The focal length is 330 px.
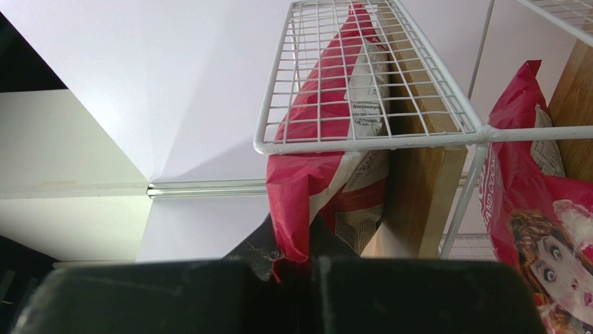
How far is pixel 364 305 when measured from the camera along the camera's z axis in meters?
0.032

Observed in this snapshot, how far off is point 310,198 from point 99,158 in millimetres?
1364

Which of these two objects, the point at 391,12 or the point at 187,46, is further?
the point at 187,46

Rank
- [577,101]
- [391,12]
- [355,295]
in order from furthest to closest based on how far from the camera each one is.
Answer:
1. [577,101]
2. [391,12]
3. [355,295]

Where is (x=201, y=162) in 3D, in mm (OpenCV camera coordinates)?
(-227, -11, 797)

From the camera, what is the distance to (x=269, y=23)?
50.5cm

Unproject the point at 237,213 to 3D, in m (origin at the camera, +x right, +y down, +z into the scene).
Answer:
(-0.146, 0.118, 0.836)

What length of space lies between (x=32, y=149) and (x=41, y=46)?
978 millimetres

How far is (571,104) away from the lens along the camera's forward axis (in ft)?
0.901

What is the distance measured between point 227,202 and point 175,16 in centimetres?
47.6

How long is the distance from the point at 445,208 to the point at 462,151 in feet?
0.092

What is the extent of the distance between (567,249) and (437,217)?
0.158 metres

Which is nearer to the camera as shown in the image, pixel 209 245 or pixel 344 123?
pixel 344 123

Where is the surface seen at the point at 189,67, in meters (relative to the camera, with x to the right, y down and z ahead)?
(-0.184, -0.170, 0.575)

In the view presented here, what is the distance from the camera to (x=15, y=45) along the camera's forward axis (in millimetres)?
1543

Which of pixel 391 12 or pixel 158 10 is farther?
pixel 158 10

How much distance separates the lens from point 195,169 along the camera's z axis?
2.699 feet

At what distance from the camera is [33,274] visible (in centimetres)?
168.5

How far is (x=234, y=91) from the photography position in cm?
61.4

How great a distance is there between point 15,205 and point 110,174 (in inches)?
16.06

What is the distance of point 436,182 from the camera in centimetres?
12.9

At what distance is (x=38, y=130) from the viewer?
1.327m

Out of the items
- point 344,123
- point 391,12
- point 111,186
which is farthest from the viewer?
point 111,186
